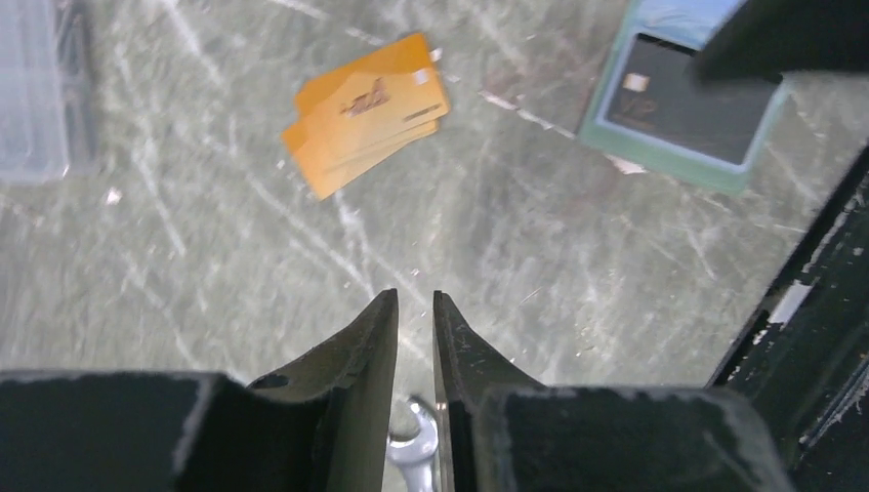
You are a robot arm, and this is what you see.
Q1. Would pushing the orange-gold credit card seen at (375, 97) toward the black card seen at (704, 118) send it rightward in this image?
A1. Yes.

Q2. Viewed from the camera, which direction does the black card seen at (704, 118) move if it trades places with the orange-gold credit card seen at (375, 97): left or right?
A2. Left.

